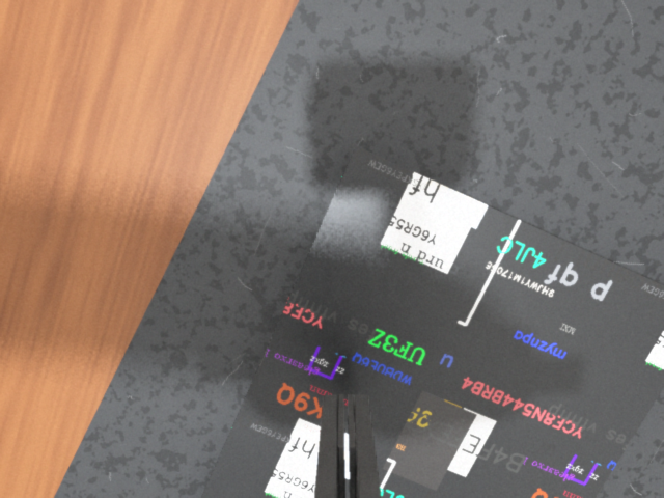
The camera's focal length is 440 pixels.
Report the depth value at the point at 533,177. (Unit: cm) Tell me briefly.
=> Approximately 15.8 centimetres.
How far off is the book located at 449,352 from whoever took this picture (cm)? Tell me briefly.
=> Looks like 15.6 centimetres.
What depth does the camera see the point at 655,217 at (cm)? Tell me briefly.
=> I'd estimate 16.0 centimetres.
